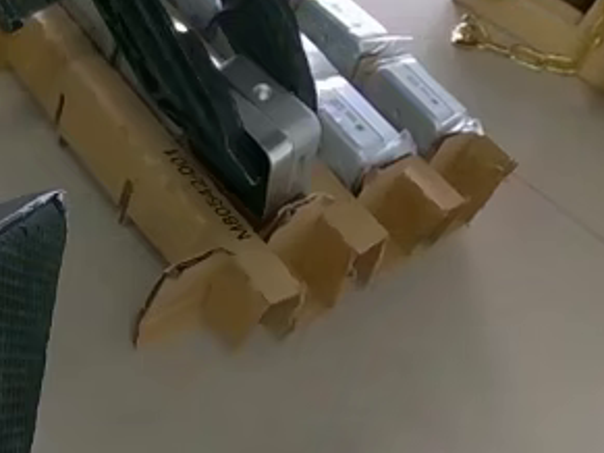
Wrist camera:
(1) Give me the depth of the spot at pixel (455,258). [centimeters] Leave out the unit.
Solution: 35.4
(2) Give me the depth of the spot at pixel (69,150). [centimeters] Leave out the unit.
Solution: 32.3
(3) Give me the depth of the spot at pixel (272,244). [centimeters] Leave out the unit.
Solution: 28.5
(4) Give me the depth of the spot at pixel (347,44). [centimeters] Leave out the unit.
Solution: 34.5
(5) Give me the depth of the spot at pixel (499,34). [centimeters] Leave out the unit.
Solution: 47.1
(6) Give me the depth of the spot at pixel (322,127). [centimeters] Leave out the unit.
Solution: 31.3
